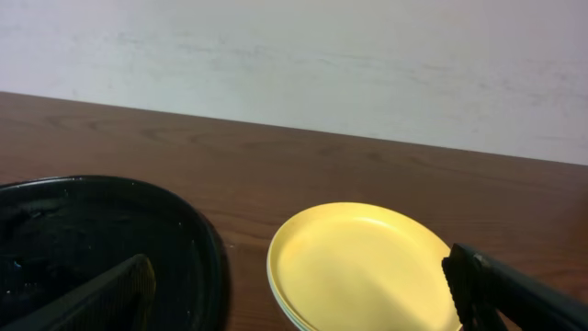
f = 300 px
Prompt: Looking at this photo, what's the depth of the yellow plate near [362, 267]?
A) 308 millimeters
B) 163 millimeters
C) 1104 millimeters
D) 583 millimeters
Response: A

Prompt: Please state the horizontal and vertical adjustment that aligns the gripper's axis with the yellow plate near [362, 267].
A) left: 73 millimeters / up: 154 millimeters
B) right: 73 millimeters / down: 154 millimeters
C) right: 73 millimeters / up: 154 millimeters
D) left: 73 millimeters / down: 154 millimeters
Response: B

